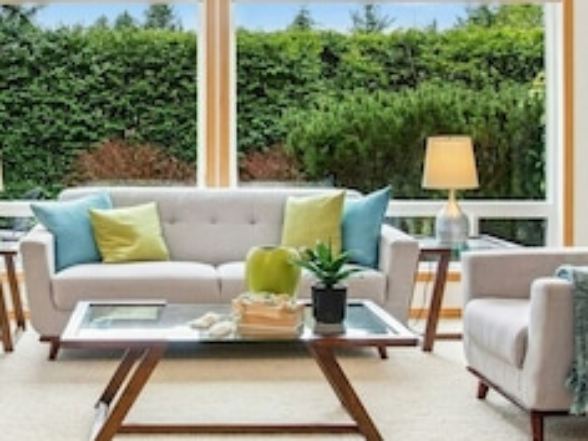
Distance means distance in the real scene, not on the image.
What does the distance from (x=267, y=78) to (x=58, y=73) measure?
1.32 metres

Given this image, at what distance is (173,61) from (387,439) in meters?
3.68

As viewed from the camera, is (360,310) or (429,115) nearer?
(360,310)

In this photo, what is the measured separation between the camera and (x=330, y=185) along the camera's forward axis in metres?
7.49

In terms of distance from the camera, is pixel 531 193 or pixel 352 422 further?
pixel 531 193

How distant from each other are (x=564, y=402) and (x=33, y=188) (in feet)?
13.3

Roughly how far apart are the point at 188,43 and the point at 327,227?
1677mm

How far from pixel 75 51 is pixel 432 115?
7.46 ft

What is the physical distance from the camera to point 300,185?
7.46m

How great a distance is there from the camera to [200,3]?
7302mm

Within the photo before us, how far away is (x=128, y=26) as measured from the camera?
24.1 feet

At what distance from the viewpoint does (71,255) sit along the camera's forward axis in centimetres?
616

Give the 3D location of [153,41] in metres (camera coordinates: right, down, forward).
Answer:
(-0.88, -1.12, 7.36)

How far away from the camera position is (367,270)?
6.22 meters

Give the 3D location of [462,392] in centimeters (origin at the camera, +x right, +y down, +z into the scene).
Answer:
(72, 75, 523)

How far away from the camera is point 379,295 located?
6137 mm

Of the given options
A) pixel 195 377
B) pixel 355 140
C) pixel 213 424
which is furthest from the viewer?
pixel 355 140

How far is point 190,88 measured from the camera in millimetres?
7391

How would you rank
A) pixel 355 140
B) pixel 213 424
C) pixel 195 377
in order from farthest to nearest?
pixel 355 140 → pixel 195 377 → pixel 213 424

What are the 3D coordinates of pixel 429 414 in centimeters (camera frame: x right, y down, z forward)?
(53, 78, 478)

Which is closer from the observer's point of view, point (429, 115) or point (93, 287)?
point (93, 287)

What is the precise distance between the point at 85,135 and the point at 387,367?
2.68 metres

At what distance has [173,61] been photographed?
7368 mm
